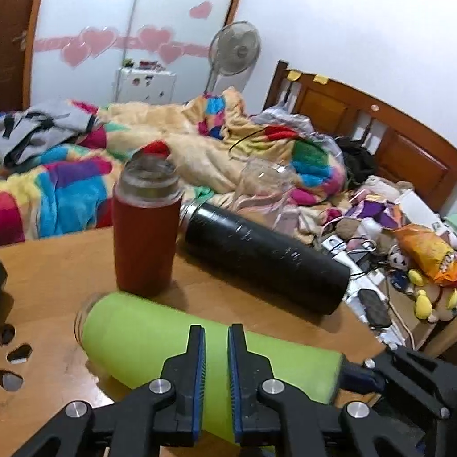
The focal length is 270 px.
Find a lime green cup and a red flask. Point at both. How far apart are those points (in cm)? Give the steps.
Lime green cup: pixel (146, 336), depth: about 14.8 cm
Red flask: pixel (144, 226), depth: about 21.0 cm
Difference in the image plane: about 7.3 cm
Depth difference = 21.0 - 14.8 = 6.2 cm
Total distance = sqrt(difference in the image plane^2 + depth difference^2) = sqrt(7.3^2 + 6.2^2) = 9.6 cm
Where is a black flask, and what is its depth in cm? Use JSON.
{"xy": [263, 261], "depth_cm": 28.6}
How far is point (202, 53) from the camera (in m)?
1.738
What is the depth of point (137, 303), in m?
0.170
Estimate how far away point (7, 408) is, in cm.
14.4
